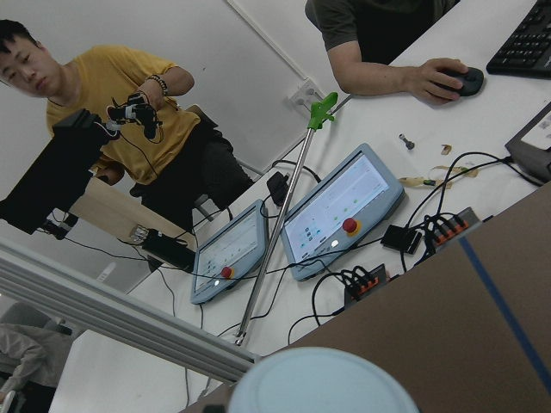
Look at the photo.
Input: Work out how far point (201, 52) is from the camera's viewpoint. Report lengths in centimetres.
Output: About 217.8 centimetres.
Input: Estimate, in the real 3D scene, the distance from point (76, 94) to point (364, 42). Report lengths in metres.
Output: About 1.032 metres.
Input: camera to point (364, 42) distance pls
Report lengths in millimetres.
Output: About 1270 millimetres.
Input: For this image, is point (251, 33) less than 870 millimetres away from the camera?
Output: No.
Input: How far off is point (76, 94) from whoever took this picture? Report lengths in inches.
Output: About 57.0 inches.
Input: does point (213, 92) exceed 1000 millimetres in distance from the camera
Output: Yes.
